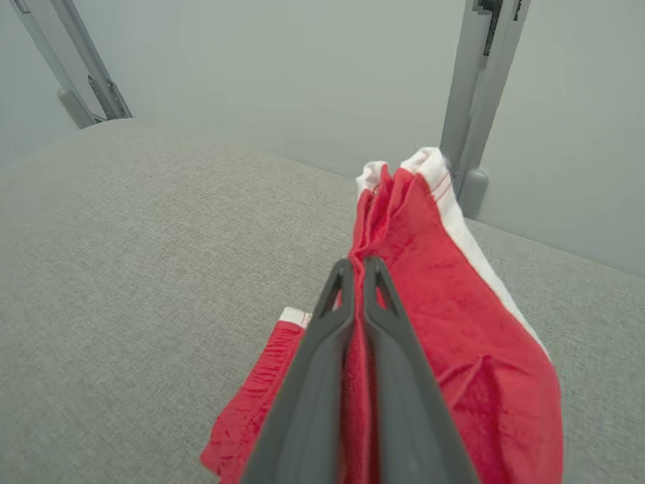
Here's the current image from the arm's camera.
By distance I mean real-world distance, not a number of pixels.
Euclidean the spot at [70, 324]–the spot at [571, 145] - 24.4 in
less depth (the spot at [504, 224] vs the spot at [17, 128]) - The spot at [504, 224]
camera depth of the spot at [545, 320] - 9.2 in
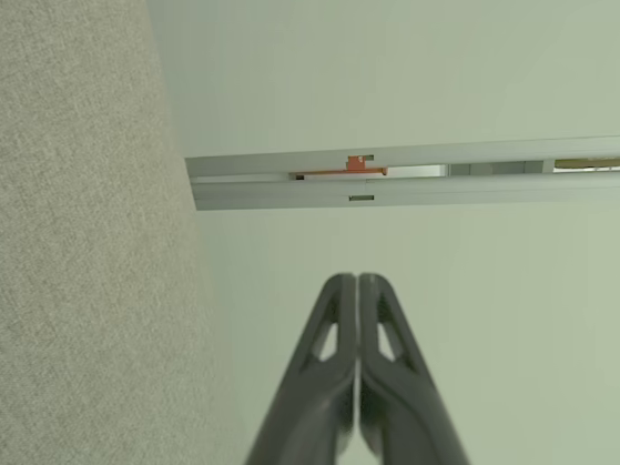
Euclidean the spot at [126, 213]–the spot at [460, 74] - 19.8 in
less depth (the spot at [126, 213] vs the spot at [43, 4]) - The spot at [43, 4]
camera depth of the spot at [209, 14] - 26.6 in
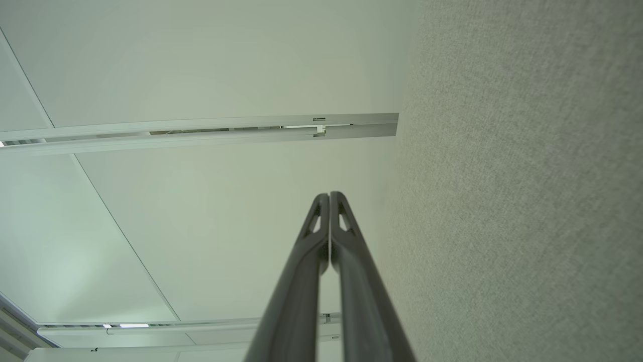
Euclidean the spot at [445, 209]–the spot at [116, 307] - 64.1 in
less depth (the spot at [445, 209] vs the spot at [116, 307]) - The spot at [445, 209]
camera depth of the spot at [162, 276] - 42.7 in
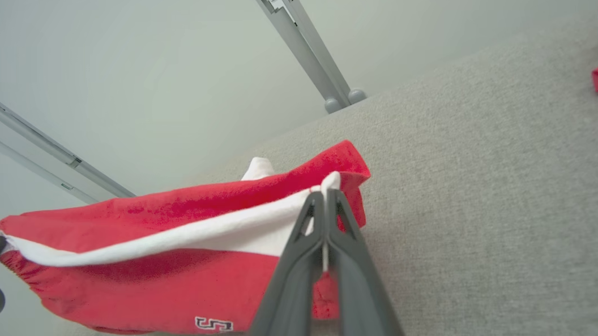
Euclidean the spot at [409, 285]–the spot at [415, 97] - 8.0 in
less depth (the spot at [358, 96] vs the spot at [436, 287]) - The spot at [436, 287]
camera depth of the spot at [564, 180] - 5.7 in
